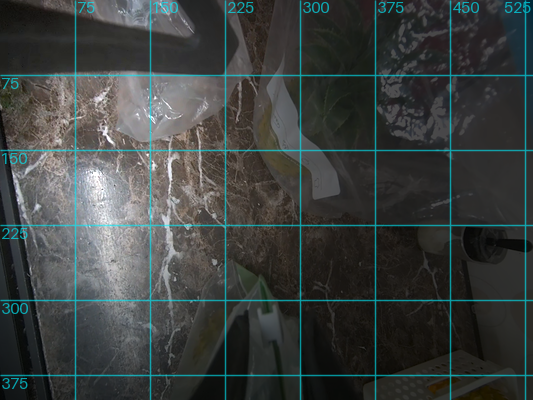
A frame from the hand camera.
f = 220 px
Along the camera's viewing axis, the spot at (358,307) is 15.4 inches out.
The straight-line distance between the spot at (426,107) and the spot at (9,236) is 17.5 inches.
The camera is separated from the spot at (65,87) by 12.0 inches.
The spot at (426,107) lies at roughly 4.8 inches from the camera.
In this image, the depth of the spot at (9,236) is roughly 11.2 inches.
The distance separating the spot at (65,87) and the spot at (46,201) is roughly 5.6 inches.
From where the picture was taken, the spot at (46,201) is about 11.6 inches away.
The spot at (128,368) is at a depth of 12.1 inches.
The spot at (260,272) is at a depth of 13.9 inches.
